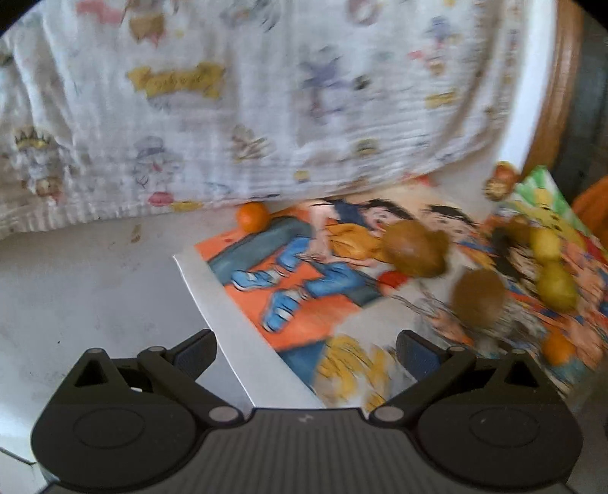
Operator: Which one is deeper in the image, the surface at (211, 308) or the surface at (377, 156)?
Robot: the surface at (377, 156)
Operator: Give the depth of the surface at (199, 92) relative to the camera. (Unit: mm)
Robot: 166 millimetres
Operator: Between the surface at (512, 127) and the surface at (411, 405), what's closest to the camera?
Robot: the surface at (411, 405)
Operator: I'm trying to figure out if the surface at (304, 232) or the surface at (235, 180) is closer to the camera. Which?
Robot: the surface at (235, 180)
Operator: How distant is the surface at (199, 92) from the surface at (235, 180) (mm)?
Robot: 86 millimetres
